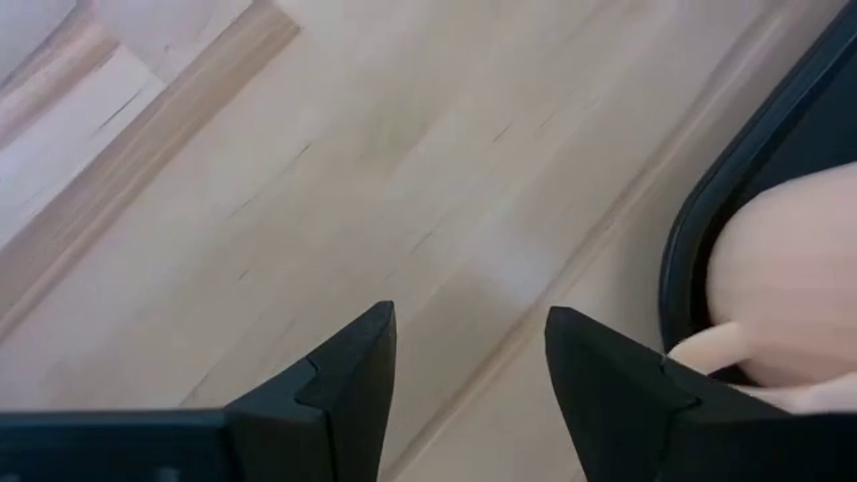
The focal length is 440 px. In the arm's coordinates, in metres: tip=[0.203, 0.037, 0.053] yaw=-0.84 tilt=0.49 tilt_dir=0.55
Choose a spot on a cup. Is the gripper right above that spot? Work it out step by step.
Cup: at (790, 295)
Where the gripper would land: (444, 315)
Gap right in the picture ≈ 0.095 m
Gap up in the picture ≈ 0.006 m
Picture right, in the arm's axes = (cos(yaw), sin(yaw)) = (cos(-0.84), sin(-0.84)) = (0.667, -0.745)
Picture up, in the arm's axes = (-sin(yaw), cos(yaw)) = (0.745, 0.667)
Move = gap right · picture right + gap up · picture up = 0.095 · (0.667, -0.745) + 0.006 · (0.745, 0.667) = (0.068, -0.067) m
New position = tip + move = (0.203, 0.037) + (0.068, -0.067) = (0.271, -0.030) m
Distance to move = √(0.068² + (-0.067)²) = 0.095 m
Lined up (within 0.02 m)? 0.095 ≥ 0.02, so no
